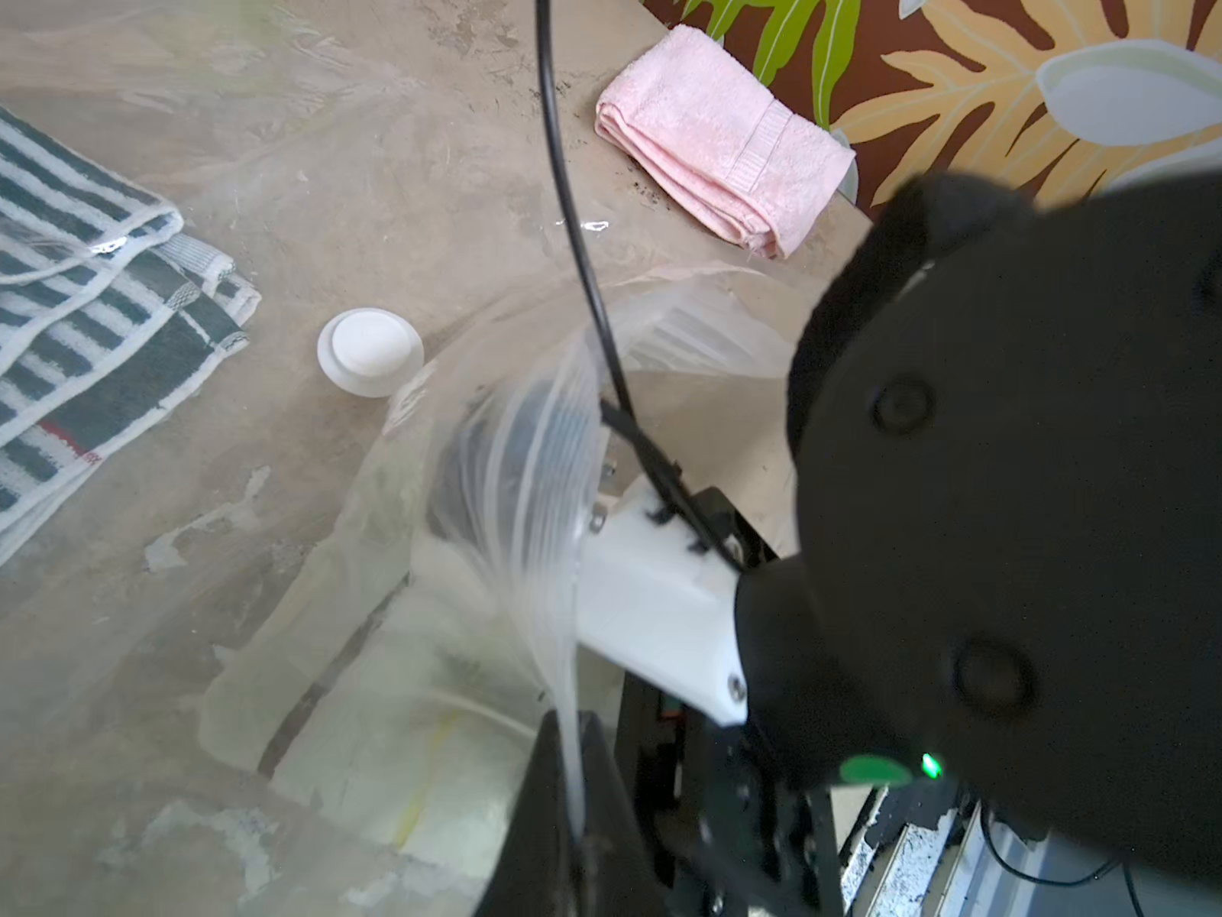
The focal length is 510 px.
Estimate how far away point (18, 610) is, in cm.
20.8
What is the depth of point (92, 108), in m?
0.311
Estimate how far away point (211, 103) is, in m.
0.336
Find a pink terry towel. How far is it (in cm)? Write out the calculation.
Position in the image: (745, 163)
Endpoints: (627, 67), (816, 218)
Size in pixels = √((816 − 627)² + (218 − 67)²) = 242 px
Real size ≈ 19.3 cm
Depth = focal length × real size / size in pixels = 510 × 19.3 / 242 = 40.7 cm
